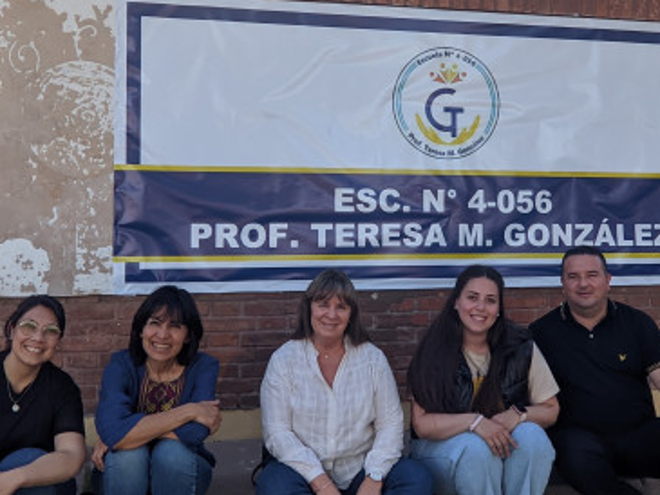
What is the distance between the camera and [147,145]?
5.22 m

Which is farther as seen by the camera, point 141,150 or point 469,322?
point 141,150

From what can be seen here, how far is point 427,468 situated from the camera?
4.14 meters

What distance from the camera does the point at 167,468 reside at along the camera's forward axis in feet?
12.7

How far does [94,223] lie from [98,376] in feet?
2.56

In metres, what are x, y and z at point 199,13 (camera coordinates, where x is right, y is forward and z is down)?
(-0.67, 5.25, -1.22)

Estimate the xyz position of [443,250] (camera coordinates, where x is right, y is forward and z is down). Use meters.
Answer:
(0.63, 5.56, 0.01)

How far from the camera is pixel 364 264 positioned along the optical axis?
18.0 feet

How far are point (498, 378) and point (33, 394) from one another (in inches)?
72.7

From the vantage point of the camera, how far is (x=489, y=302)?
421cm

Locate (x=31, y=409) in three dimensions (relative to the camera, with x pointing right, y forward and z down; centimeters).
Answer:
(-111, 393, 60)

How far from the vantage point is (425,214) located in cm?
554

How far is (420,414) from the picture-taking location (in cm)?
423

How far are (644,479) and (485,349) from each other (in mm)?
999

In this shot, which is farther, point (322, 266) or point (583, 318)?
point (322, 266)

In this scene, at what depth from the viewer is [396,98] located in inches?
216

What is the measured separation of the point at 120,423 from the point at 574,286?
2.00m

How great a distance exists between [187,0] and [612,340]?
273 centimetres

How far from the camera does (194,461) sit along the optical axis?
390 cm

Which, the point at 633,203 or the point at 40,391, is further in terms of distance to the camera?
the point at 633,203

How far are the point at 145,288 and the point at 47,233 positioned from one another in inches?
21.6
